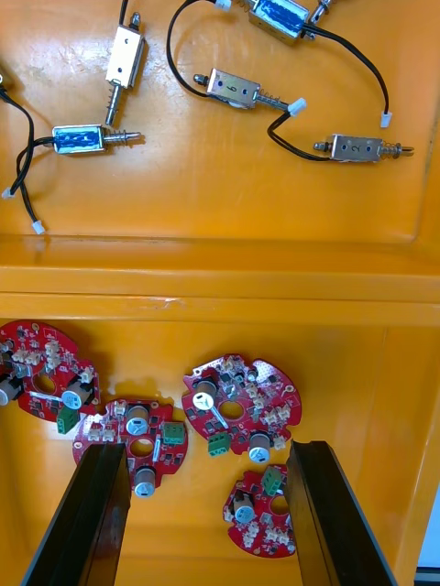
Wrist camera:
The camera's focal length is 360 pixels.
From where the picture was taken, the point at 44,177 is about 23.8 centimetres away.
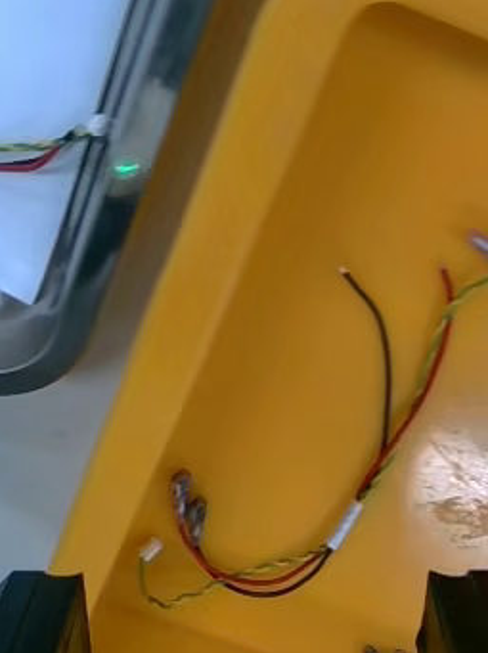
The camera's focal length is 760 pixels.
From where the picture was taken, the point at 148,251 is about 24.7 centimetres away.
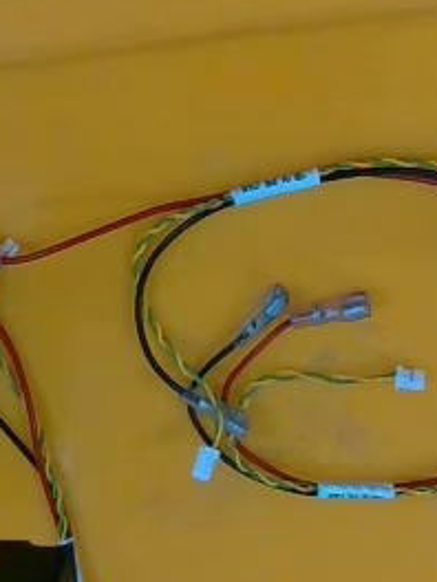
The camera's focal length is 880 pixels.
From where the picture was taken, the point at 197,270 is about 24.4 centimetres away.
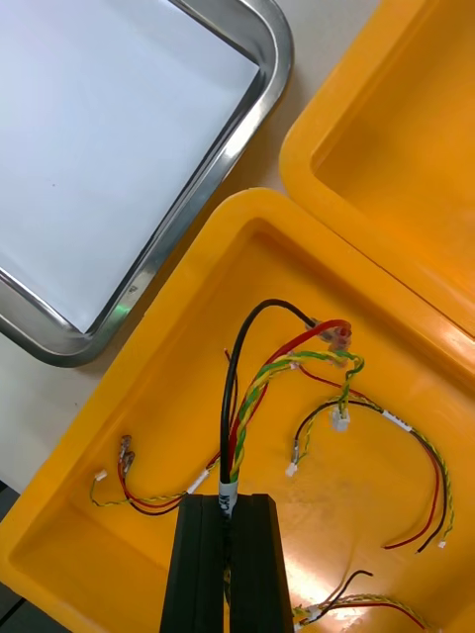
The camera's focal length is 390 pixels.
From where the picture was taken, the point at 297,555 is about 30.4 centimetres away.
